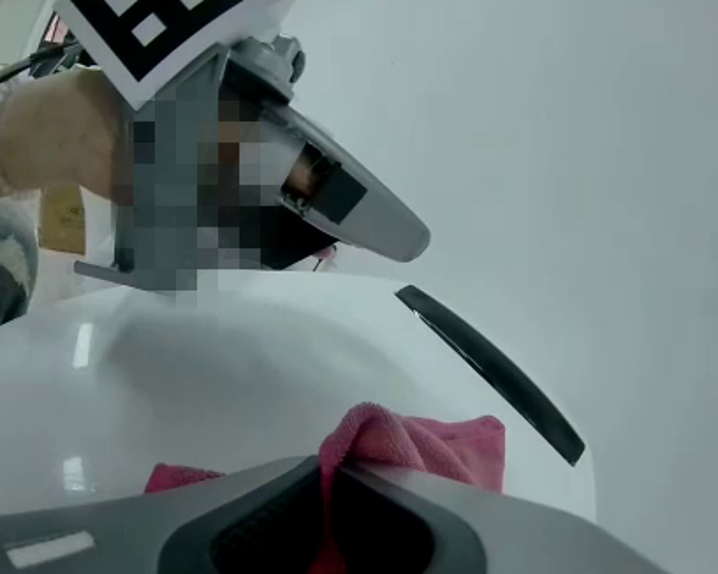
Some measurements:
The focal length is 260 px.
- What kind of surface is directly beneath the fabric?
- A glossy white curved surface.
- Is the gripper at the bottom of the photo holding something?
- Yes, the gripper is holding something between its jaws.
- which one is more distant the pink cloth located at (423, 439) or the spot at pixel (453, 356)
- the spot at pixel (453, 356)
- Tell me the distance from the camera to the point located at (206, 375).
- 5.3 inches
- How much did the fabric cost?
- I can't tell the fabric's price from the photo.
